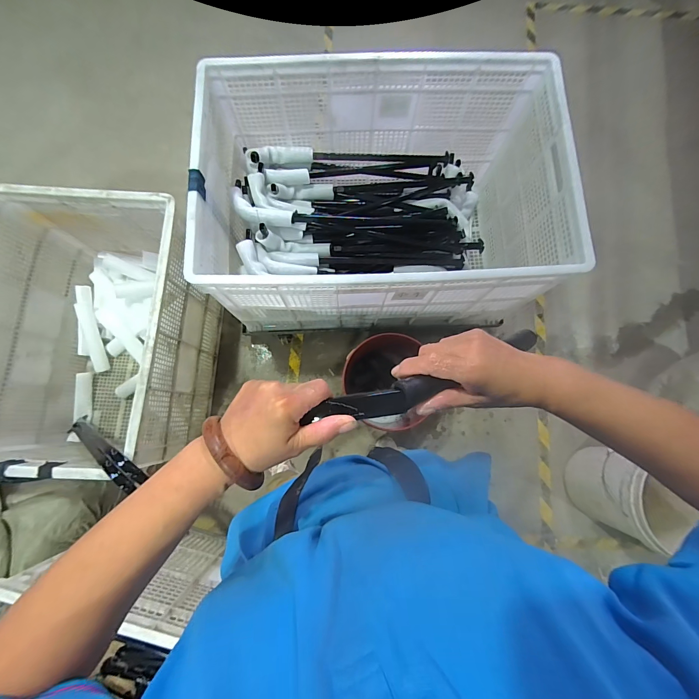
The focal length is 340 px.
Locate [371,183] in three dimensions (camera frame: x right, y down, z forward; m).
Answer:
(0.096, -0.718, 1.455)

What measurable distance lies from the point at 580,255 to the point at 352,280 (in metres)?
0.613

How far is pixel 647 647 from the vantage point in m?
0.173

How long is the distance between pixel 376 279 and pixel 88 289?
1.286 metres

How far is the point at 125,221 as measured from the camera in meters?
1.202

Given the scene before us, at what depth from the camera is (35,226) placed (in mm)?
1193

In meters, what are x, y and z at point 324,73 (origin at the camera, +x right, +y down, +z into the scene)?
(-0.078, -0.852, 1.037)

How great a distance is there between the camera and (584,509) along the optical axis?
137.0 centimetres

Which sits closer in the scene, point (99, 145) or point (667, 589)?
point (667, 589)

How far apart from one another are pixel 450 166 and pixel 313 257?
2.337 feet

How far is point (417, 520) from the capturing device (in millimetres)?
296

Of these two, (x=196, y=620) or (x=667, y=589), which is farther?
(x=196, y=620)

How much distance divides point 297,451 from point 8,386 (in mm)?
1355

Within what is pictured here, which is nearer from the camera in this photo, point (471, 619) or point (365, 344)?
point (471, 619)

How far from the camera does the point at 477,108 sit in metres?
1.170

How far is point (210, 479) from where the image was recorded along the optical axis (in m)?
0.279

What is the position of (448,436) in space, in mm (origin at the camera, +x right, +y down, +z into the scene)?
(417, 365, 1412)

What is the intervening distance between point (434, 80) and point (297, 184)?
55.2 cm

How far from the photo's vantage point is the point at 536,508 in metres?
1.391

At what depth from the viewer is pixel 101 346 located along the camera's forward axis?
1.429 meters

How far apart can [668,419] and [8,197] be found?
169.3 cm

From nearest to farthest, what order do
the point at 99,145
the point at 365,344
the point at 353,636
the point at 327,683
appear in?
the point at 327,683 < the point at 353,636 < the point at 365,344 < the point at 99,145

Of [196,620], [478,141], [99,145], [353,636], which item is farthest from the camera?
[99,145]
